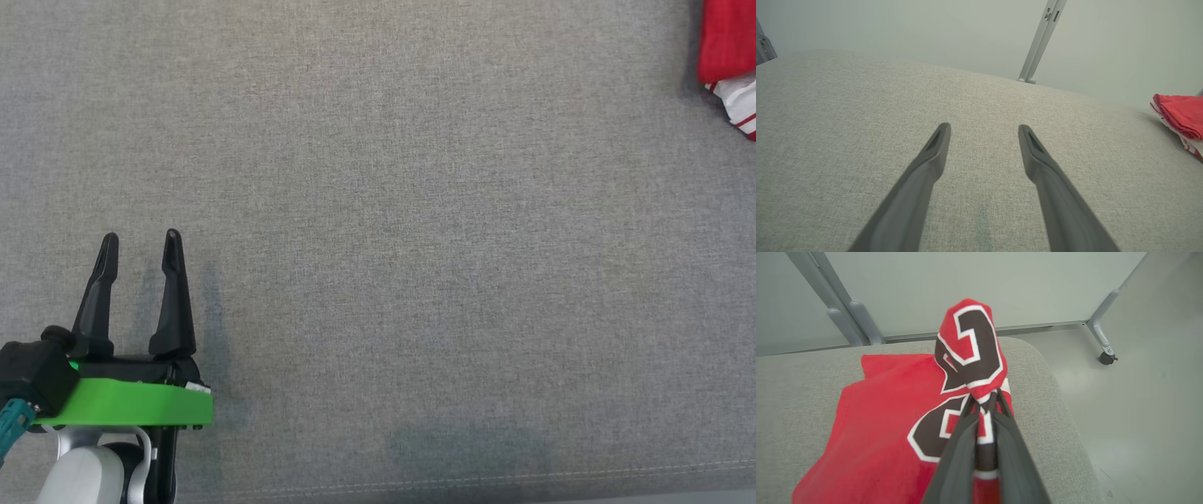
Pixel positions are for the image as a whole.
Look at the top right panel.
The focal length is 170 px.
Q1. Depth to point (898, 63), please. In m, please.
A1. Roughly 0.321 metres from the viewpoint.

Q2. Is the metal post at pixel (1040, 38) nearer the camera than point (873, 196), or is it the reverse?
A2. Point (873, 196) is in front.

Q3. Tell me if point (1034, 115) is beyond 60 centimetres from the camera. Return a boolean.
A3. false

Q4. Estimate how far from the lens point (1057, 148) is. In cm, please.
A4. 22.2 centimetres, roughly.

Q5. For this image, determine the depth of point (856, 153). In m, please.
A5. The camera is 0.161 metres from point (856, 153).

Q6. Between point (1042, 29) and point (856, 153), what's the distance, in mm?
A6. Roughly 649 millimetres in a straight line.

